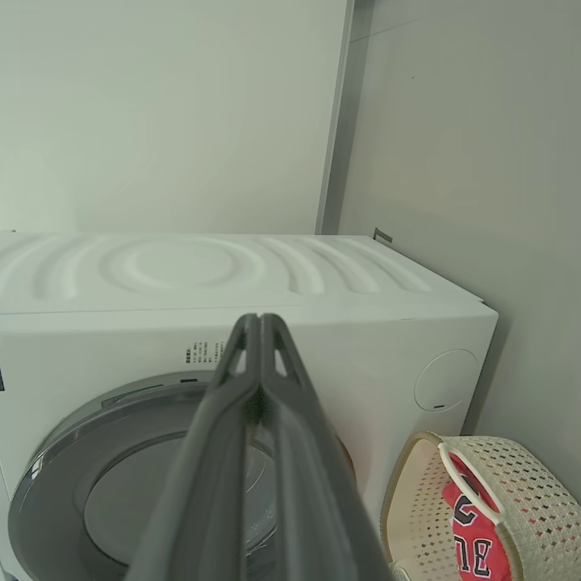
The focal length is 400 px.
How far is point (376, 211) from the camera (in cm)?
97.1
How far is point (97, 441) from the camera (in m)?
0.49
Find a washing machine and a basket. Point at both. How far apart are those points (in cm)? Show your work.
Washing machine: pixel (43, 353), depth ≈ 46.7 cm
Basket: pixel (541, 523), depth ≈ 42.8 cm
Gap in the image plane ≈ 59.8 cm
Depth gap = 46.7 − 42.8 = 3.9 cm
Total distance = √(gap in the image plane² + depth gap²) = √(59.8² + 3.9²) = 59.9 cm
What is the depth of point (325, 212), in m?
1.11
